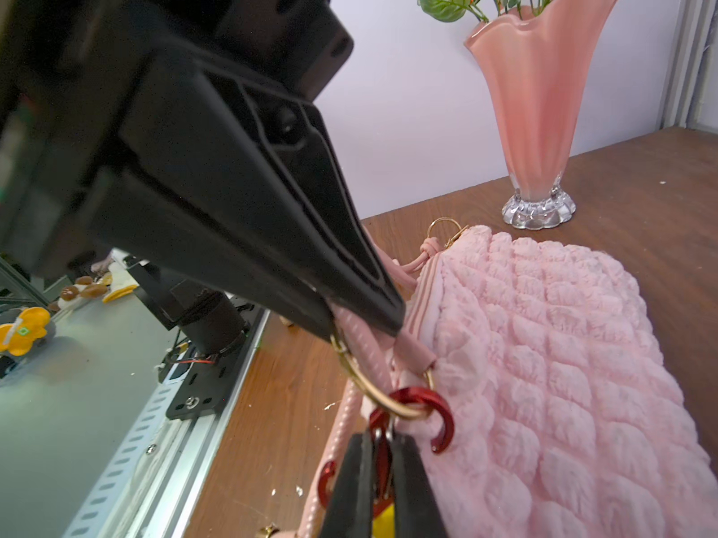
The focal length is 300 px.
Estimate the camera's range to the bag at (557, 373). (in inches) It's 6.1 inches away.
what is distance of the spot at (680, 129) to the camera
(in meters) Estimated at 0.534 meters.
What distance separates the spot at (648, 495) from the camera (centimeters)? Close to 12.2 centimeters.
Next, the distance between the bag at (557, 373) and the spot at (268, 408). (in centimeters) I get 27.6 centimeters.
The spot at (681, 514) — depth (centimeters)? 12.1 centimeters.
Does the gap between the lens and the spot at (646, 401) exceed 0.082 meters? Yes.
